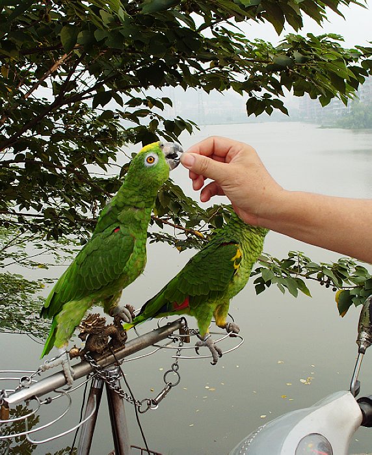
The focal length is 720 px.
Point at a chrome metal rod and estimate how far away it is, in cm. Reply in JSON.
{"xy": [88, 368], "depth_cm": 93.9}
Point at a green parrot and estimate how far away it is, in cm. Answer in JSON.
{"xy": [109, 251], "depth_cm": 101.1}
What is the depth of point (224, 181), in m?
0.90
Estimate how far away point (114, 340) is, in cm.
96.5
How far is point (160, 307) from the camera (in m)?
1.13
